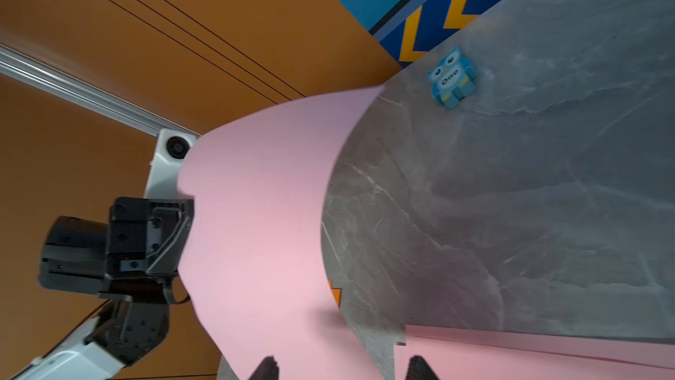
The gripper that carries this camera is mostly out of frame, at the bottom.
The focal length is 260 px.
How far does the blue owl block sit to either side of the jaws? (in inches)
right: 5.4 inches
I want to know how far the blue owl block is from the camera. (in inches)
13.1 inches
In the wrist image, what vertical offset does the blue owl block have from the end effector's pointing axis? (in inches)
up: 3.8 inches
